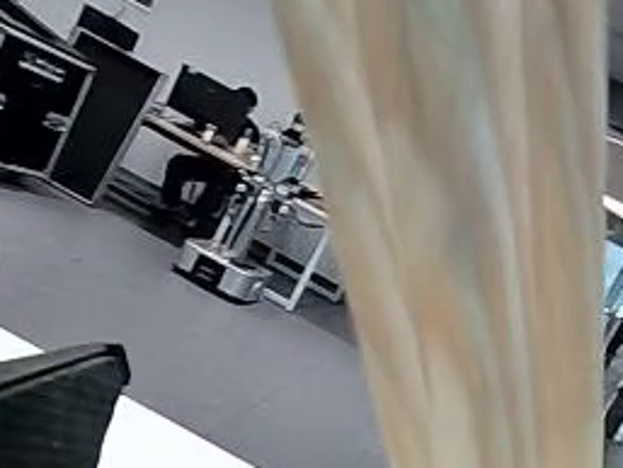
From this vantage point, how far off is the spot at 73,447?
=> 8.1 cm
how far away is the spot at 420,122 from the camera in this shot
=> 9.4 cm
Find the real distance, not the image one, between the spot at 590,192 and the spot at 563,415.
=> 3.7 cm
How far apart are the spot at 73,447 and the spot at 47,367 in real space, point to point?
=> 1.0 cm
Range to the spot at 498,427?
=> 10.9 cm
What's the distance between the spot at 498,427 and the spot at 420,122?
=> 4.9 cm
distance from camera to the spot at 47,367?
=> 7.9 cm
